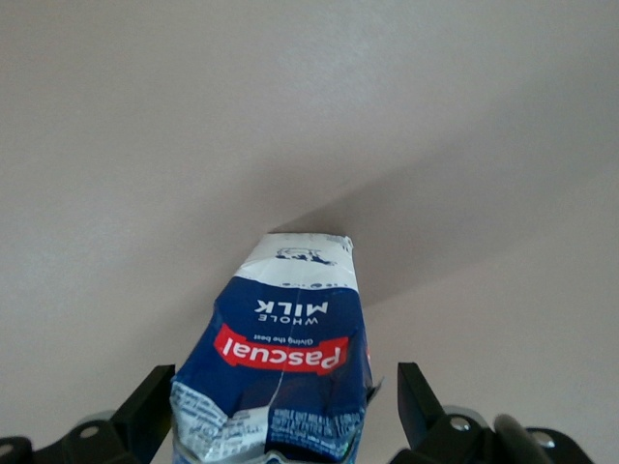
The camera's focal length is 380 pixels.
How far does the milk at pixel (285,357) lie from the point of view of this shot in inches? Number only.
=> 5.7
How far does point (444,196) lie from the point of view of this shot in inches? Number only.
=> 11.7
How far does point (338,114) lie from the point of view of this shot in inches? Number only.
=> 11.1
How far does point (120,249) lie from the point of view of this shot in inches? Number only.
=> 12.6
How far does point (267,338) lie from the point of view of this shot in inches? Number only.
=> 6.1
How far does point (351,121) lie from the point of view of this shot in inches? Number only.
=> 11.2
